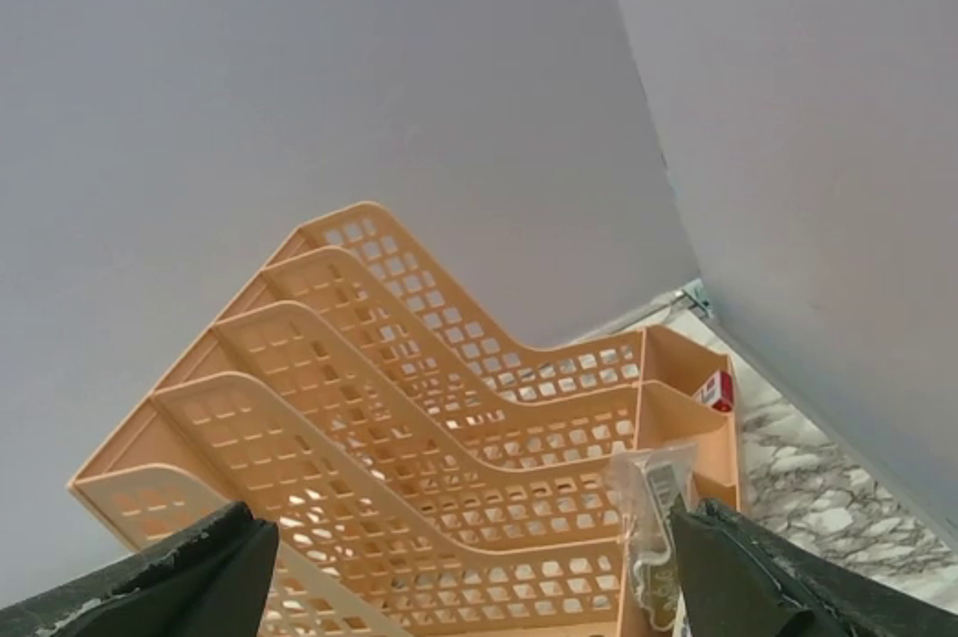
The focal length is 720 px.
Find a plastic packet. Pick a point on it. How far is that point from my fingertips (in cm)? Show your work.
Where the fingertips would meet: at (471, 516), depth ≈ 14.9 cm
Plastic packet: at (651, 528), depth ≈ 43.0 cm
Forward = object depth - fingertip depth = 43.0 - 14.9 = 28.1 cm
Right of the fingertips ≈ 9.6 cm
Down from the fingertips ≈ 4.4 cm
Total distance = √(forward² + right² + down²) = √(28.1² + 9.6² + 4.4²) = 30.0 cm
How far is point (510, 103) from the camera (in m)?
0.70
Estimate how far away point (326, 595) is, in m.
0.41
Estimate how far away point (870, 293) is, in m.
0.48
